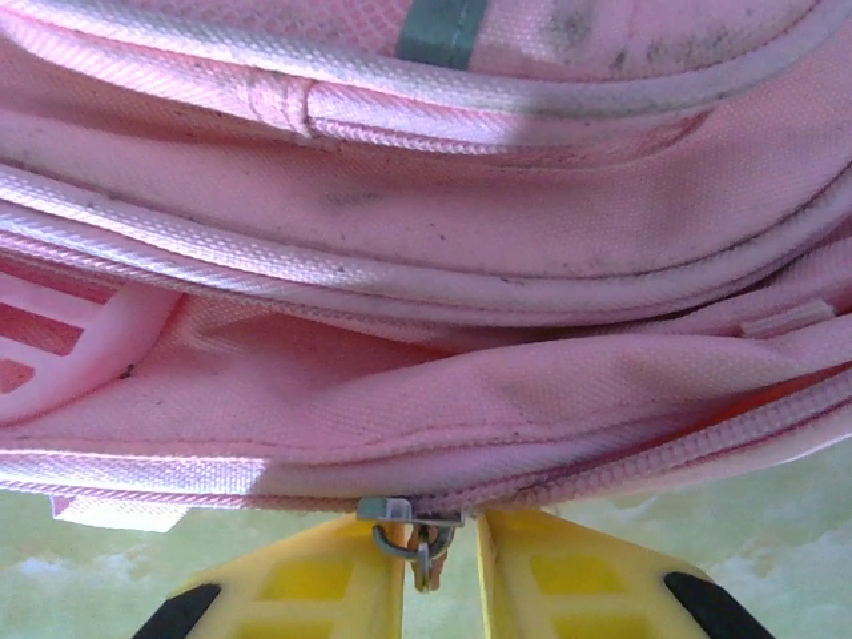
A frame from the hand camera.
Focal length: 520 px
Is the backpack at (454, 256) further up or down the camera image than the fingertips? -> up
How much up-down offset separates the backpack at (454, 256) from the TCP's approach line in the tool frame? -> 4.8 centimeters up
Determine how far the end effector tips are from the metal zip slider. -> about 0.7 centimeters
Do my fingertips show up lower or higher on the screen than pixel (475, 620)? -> higher
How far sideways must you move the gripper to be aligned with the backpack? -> 0.2 centimeters to the right
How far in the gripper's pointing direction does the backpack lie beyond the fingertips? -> about 0.7 centimeters
